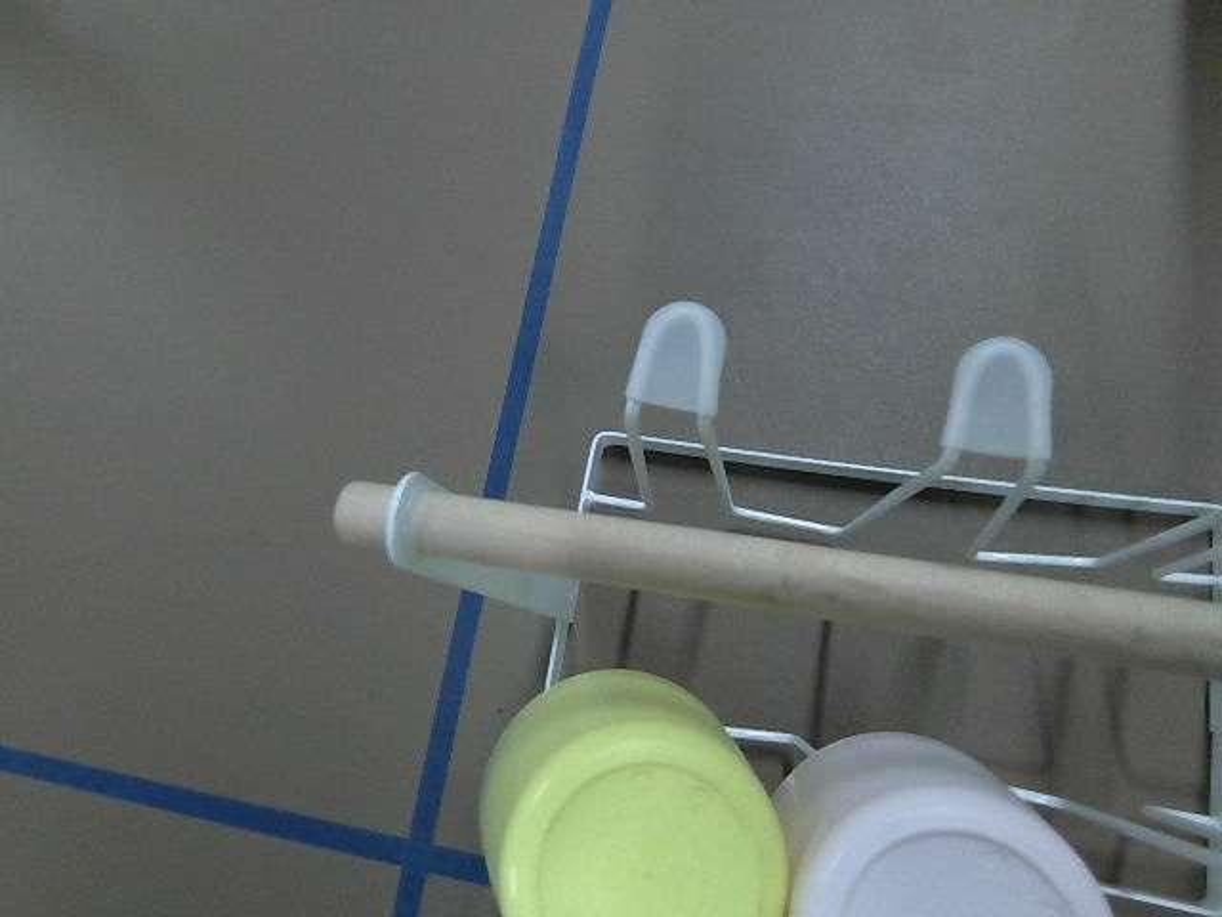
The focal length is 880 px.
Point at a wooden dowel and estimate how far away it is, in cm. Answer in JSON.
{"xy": [802, 574], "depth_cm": 16.2}
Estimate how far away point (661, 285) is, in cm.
37.5
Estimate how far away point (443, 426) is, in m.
0.375
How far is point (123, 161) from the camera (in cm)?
44.3
